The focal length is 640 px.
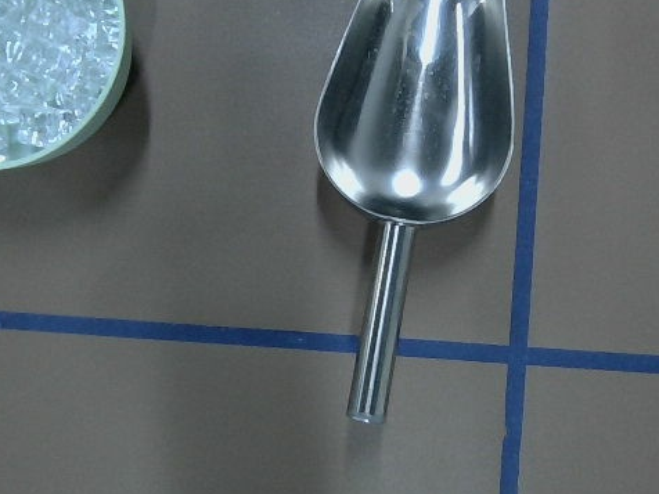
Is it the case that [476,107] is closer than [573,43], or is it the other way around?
[476,107]

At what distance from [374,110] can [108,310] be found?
0.598 ft

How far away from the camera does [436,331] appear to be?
346mm

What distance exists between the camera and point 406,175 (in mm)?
321

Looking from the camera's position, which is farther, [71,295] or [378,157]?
[71,295]

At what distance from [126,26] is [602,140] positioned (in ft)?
0.831

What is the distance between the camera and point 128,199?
1.174 feet

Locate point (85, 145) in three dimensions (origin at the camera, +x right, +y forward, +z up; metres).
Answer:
(-0.136, 0.360, 0.056)

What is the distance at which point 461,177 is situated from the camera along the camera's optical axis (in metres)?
0.317

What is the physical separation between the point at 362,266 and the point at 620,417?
0.160 metres

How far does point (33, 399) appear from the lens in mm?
359

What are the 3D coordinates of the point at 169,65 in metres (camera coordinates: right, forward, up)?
(-0.089, 0.357, 0.101)

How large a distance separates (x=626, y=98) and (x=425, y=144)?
0.384ft

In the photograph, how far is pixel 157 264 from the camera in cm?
35.6

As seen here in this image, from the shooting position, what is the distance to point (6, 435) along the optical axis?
359 millimetres

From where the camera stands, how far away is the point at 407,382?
34.6cm

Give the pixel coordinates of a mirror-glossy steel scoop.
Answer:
(416,108)
